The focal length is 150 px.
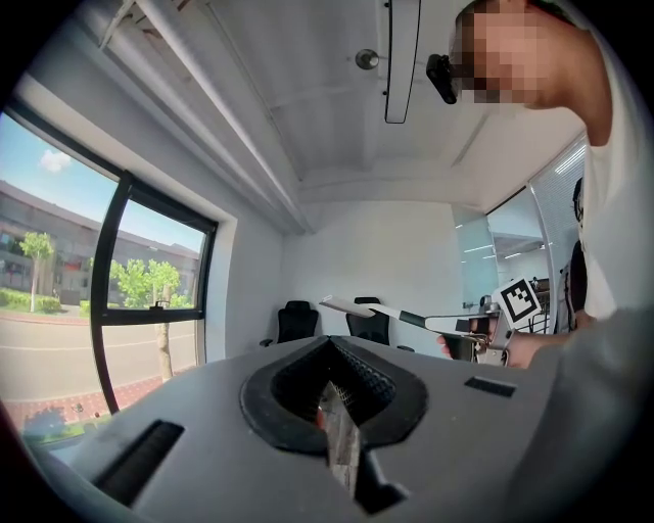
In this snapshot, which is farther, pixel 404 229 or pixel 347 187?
pixel 347 187

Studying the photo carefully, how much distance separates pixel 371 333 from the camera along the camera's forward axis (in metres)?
1.662

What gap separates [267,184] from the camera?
3.955 feet

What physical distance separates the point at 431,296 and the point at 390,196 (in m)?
1.557

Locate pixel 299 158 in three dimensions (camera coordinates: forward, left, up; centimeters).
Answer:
(231.0, 49.6, 170.8)

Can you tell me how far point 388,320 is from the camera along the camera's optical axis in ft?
5.742

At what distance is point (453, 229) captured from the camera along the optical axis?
1873mm

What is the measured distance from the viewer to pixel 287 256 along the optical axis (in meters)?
2.277

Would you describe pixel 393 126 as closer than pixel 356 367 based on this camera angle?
No

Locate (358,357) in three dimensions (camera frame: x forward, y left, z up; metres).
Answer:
(0.077, -0.016, -0.054)

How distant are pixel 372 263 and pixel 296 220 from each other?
3.684 feet

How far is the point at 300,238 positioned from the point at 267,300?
102.1 centimetres

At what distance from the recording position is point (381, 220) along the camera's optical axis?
2.102 meters

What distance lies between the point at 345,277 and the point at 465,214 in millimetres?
2138

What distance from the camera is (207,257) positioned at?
126.3 cm

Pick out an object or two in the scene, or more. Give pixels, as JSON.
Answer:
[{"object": "squeegee", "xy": [354, 306]}]

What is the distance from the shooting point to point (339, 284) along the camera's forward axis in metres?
2.036
